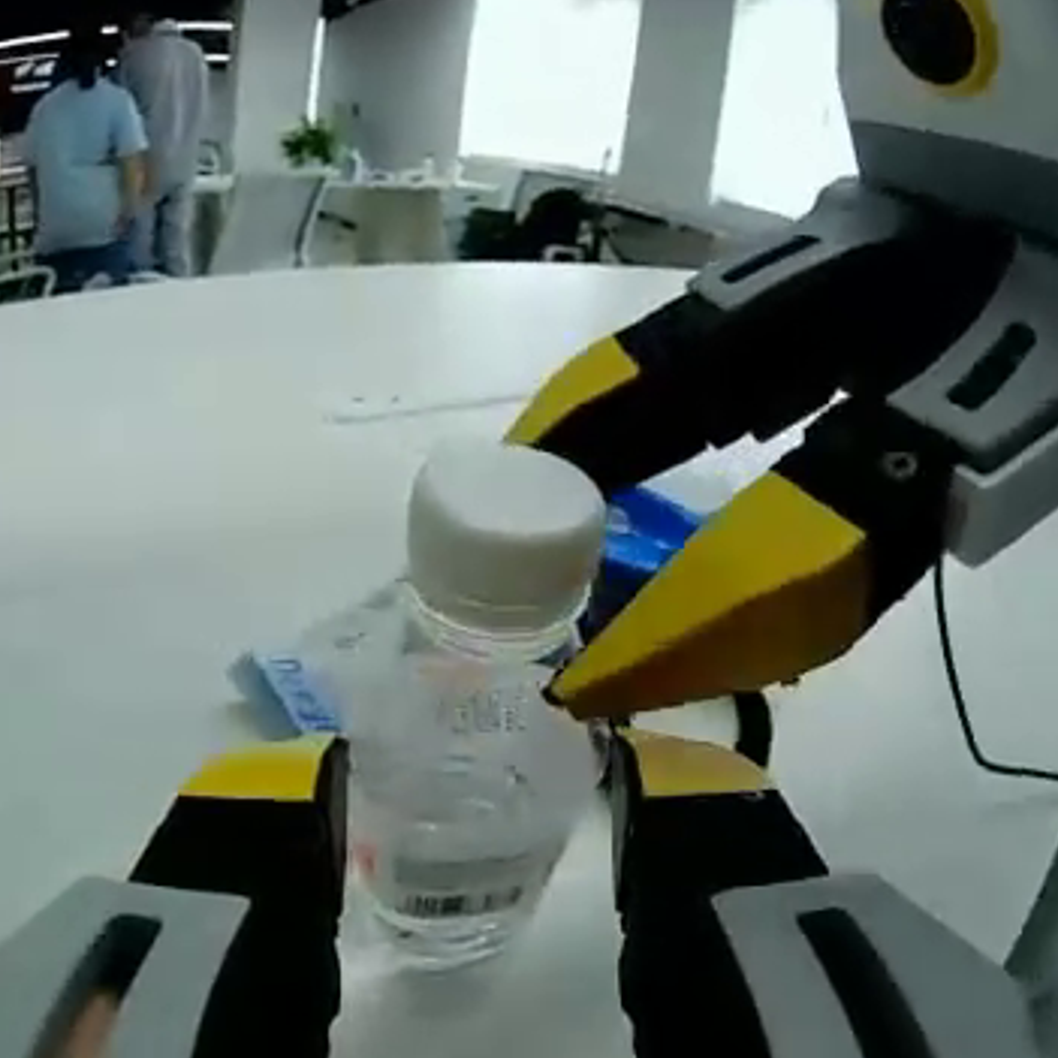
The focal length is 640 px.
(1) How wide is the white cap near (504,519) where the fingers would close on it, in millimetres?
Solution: Approximately 31 mm
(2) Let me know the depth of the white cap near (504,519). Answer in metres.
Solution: Approximately 0.095 m
